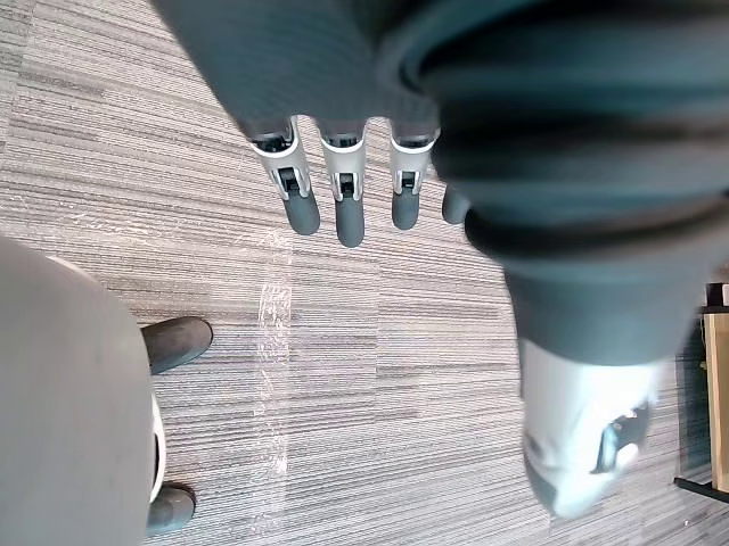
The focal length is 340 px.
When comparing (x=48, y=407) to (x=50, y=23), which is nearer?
(x=48, y=407)

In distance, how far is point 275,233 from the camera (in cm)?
56.2

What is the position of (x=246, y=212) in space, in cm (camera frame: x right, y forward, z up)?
(-20.2, 54.3, 11.4)

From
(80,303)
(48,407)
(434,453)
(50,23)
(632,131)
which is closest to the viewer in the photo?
(632,131)

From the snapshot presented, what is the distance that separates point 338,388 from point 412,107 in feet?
1.872

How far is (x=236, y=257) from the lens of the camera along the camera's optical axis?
0.533m

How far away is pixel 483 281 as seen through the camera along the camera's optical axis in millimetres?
750

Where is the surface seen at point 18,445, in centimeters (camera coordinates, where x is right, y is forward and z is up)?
(-12.6, 12.0, -5.8)

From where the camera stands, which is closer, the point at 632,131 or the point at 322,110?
the point at 632,131

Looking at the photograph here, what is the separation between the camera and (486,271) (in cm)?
75.7

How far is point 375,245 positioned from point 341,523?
487 millimetres

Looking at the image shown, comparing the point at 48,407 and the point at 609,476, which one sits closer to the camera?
the point at 609,476

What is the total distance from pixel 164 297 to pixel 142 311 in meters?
0.032

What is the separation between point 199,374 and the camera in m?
0.507

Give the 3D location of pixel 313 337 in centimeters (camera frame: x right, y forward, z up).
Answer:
(-10.2, 58.0, -9.1)

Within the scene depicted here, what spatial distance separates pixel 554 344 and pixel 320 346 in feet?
1.770

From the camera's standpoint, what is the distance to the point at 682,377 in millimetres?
1050

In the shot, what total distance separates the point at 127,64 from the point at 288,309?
0.420 metres

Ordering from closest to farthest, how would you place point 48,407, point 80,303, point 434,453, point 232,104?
point 232,104
point 48,407
point 80,303
point 434,453

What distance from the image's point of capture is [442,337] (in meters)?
0.694

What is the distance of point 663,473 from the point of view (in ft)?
3.386

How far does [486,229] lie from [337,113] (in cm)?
4.2

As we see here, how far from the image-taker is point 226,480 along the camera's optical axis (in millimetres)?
513
